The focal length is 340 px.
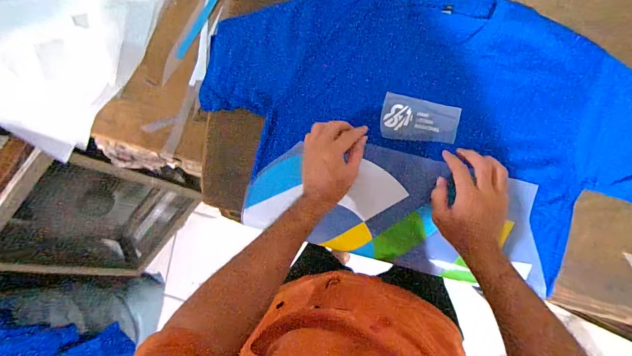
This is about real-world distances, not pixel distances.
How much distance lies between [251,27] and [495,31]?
397 mm

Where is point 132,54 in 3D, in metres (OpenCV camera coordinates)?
(-0.349, -0.234, 0.633)

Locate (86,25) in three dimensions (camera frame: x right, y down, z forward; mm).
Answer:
(-456, -302, 658)

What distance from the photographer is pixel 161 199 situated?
4.749 feet

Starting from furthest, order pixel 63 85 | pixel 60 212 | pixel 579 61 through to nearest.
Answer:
1. pixel 60 212
2. pixel 63 85
3. pixel 579 61

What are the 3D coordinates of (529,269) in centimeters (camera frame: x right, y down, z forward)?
(33.6, 14.4, 53.6)

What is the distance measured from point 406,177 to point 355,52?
227mm

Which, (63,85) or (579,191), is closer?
(579,191)

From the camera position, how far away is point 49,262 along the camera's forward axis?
121.0 centimetres

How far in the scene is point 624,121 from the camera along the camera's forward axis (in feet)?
1.641

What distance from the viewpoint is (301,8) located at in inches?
22.20

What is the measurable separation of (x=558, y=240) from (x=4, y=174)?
1378 millimetres

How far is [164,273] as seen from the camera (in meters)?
1.468

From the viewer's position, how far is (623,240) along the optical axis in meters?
0.512

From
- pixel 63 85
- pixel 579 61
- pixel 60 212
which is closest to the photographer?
pixel 579 61

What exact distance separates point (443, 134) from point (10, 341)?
57.46 inches

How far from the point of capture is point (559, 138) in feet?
1.718

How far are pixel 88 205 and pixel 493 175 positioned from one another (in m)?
1.355

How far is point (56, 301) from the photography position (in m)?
1.246

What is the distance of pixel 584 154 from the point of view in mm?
515

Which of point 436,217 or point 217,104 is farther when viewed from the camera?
point 217,104

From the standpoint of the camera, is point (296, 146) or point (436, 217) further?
point (296, 146)

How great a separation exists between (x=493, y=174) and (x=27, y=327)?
1492mm
